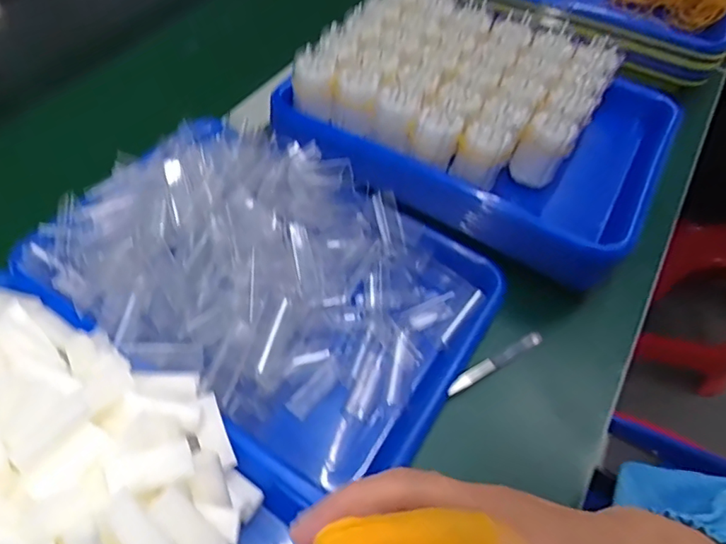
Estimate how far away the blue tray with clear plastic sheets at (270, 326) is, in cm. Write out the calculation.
Endpoints: (85, 191), (433, 420)
Physical size ≈ 32.3 cm
Size in pixels = sqrt((433 - 85)^2 + (420 - 191)^2) = 417 px
Focal length ≈ 550 px
Distance from the camera = focal length * physical size / size in pixels = 550 * 32.3 / 417 = 42.6 cm
